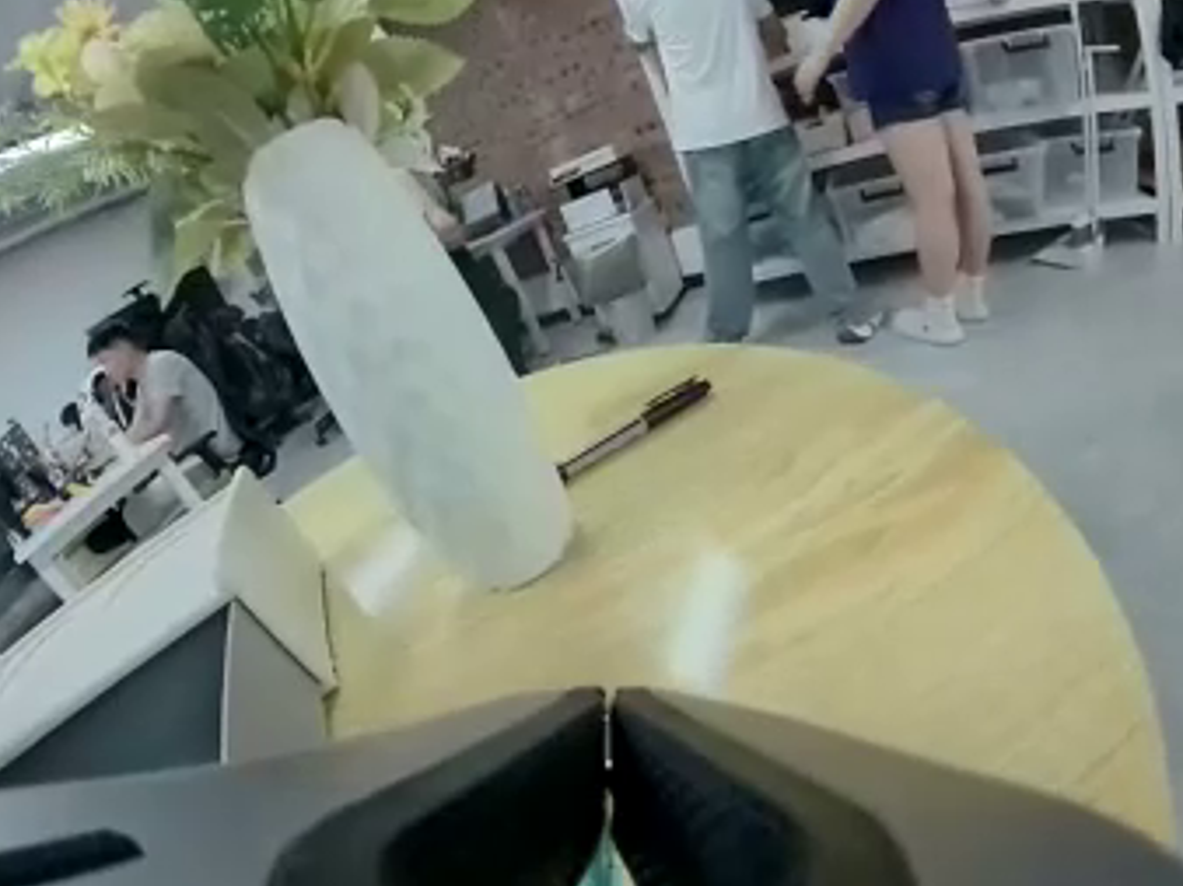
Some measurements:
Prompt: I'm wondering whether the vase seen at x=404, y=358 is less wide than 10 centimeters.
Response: yes

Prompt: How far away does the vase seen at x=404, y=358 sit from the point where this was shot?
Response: 17.8 centimeters

